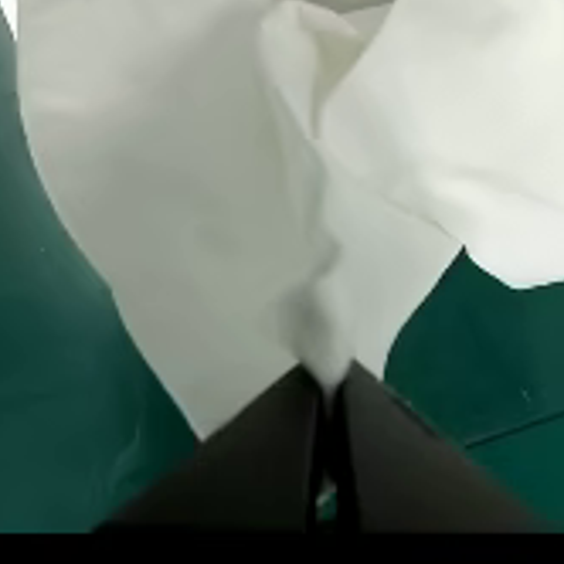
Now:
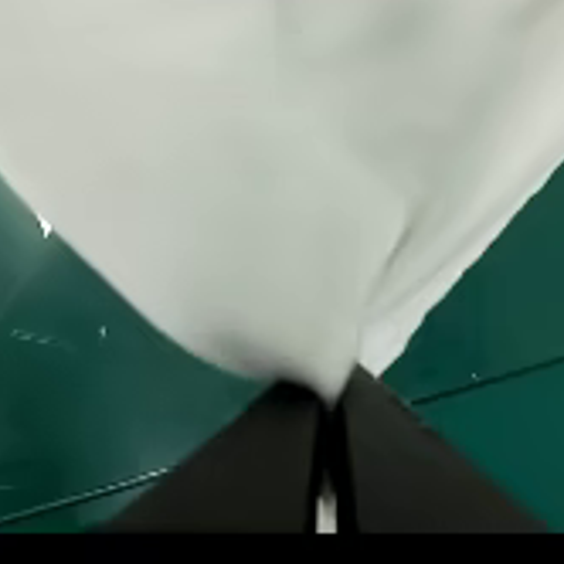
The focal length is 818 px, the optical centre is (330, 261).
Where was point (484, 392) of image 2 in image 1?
[549, 450]
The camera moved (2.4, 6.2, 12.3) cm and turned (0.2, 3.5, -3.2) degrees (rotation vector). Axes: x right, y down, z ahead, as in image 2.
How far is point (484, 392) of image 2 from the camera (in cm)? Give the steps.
In image 1: (549, 450)
Lens distortion: small
Corrected for the turn = (549, 450) rotated by (-0.2, -3.5, 3.2) degrees = (486, 461)
Shift in y = 461 - 392 = 69 px
Pixels from centre = 461 - 261 = 200 px
Depth = (focal length * move down - pixels from centre * move ahead) / shift = (818 * 6.2 - 200 * 12.3) / 69 = (5071.6 - 2460) / 69 = 2611.6 / 69 = 37.8 cm
